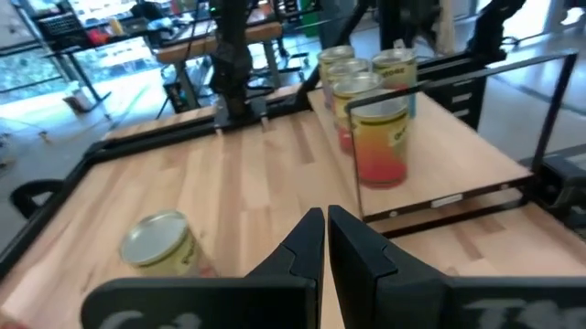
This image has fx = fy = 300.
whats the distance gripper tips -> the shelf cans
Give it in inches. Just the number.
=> 8.9
